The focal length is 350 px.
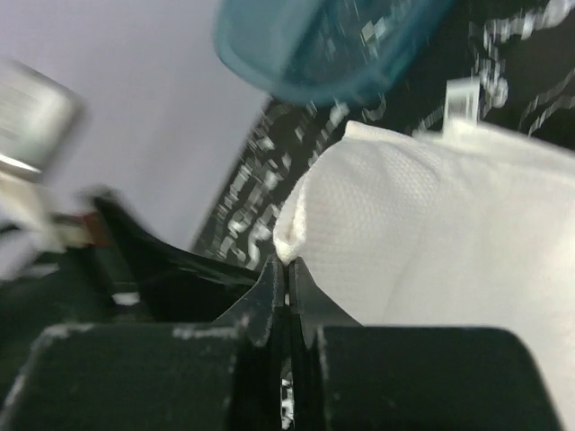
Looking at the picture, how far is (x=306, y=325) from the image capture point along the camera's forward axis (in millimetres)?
77

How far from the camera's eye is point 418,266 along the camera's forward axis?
249 mm

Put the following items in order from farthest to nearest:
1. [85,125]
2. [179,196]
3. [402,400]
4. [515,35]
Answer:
[179,196] > [85,125] > [515,35] > [402,400]

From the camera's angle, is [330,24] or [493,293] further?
[330,24]

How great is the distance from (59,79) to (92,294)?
0.305 meters

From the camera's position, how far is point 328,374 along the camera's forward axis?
0.105 ft

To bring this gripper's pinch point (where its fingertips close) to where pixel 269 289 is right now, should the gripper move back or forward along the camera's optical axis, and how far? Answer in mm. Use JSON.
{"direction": "back", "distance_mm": 44}

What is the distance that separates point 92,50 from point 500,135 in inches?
15.03

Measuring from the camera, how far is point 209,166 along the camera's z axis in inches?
18.97

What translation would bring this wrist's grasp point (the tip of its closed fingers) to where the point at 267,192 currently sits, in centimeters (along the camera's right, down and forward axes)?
(-2.6, -5.1, 26.4)

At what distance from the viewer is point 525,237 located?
0.773ft

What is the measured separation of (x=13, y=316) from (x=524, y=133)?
32.6 centimetres

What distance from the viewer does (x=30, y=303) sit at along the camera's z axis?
0.452 feet

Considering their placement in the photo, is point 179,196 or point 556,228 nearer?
point 556,228

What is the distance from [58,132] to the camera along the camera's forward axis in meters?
0.145

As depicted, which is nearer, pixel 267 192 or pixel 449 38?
pixel 449 38

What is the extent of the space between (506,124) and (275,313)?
0.268 meters

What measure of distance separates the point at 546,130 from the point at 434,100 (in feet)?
0.297

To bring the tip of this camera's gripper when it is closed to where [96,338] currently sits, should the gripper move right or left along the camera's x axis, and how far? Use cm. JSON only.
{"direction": "left", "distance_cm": 1.7}

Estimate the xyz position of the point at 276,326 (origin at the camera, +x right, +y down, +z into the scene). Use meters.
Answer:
(-0.003, 0.024, 0.078)

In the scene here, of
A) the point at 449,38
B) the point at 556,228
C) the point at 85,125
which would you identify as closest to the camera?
the point at 556,228

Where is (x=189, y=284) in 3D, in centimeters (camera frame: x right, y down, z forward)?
(-4.0, 2.6, 13.9)

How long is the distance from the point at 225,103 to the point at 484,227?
0.345 m

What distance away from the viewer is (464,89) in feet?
0.961

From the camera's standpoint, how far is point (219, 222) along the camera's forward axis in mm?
456

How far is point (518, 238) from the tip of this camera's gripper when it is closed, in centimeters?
18.0

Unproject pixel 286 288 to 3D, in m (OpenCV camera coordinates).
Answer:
(-0.002, 0.021, 0.108)
